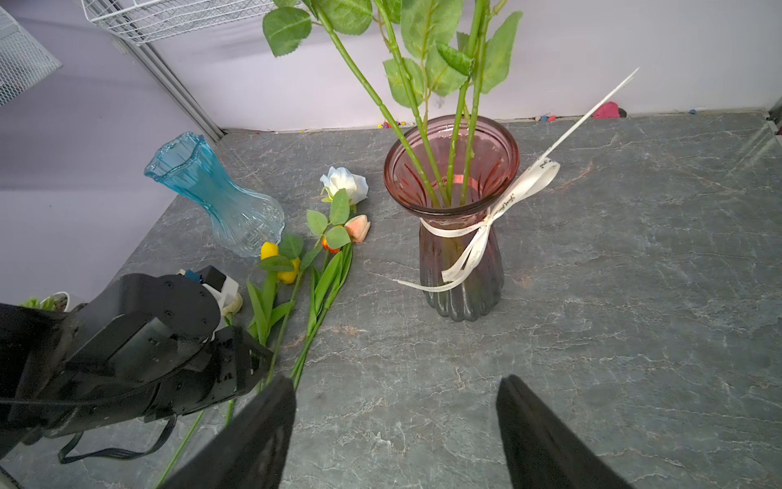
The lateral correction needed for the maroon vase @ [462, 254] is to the right.
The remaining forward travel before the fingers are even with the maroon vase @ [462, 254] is fourteen centimetres.
